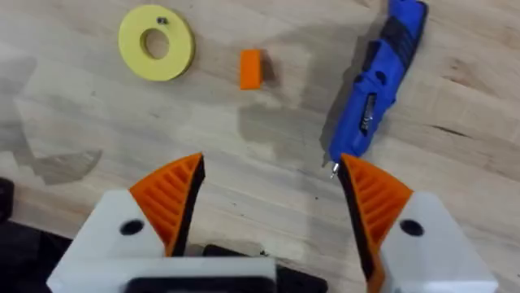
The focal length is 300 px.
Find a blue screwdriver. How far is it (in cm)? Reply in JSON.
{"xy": [375, 81], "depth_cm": 34.1}
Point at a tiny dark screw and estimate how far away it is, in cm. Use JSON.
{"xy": [161, 21], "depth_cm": 34.3}
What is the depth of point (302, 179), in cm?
42.6
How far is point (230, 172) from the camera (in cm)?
42.6
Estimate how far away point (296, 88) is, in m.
0.387
